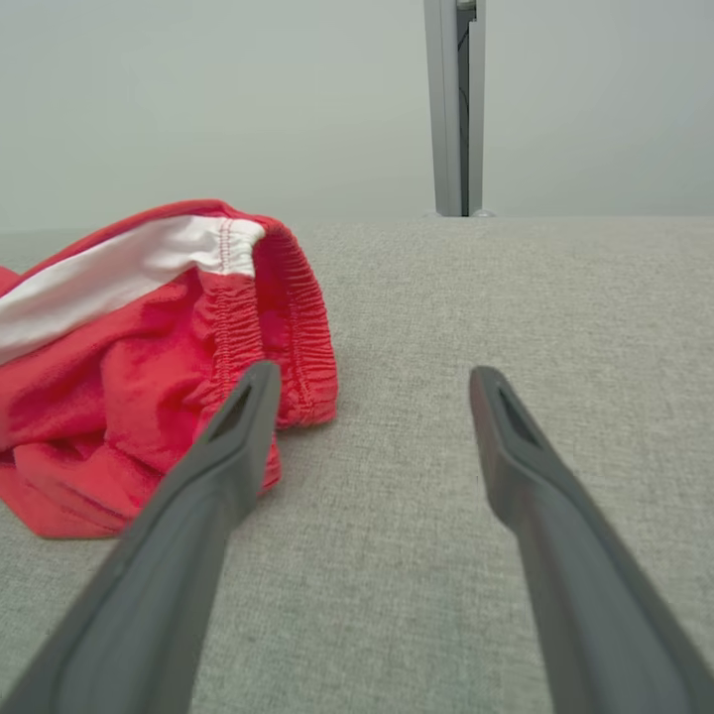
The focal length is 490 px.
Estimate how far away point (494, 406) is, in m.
0.092
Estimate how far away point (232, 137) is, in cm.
67.6
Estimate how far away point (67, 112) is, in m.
0.714
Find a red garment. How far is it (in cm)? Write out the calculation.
Location: (50, 375)
Edges: (23, 274), (93, 536)
Size in pixels = sqrt((93 - 23)**2 + (536 - 274)**2) = 271 px
Actual size ~ 10.5 cm
Distance = focal length * actual size / size in pixels = 490 * 10.5 / 271 = 19.0 cm
